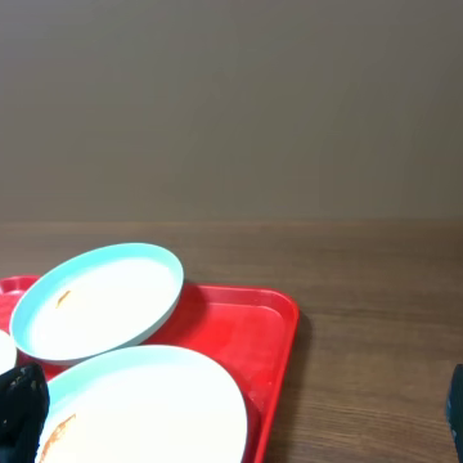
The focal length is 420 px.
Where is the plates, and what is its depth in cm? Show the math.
Position in the image: (97, 302)
Edge pixels: (10, 329), (184, 275)
Apparent size = √((184 − 10)² + (329 − 275)²) = 182 px
True size ≈ 18.0 cm
Depth = focal length × true size / apparent size = 420 × 18.0 / 182 = 41.5 cm
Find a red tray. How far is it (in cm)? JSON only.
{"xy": [266, 326], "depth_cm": 40.0}
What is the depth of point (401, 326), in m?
0.378
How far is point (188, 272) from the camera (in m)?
0.519
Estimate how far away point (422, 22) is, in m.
0.468
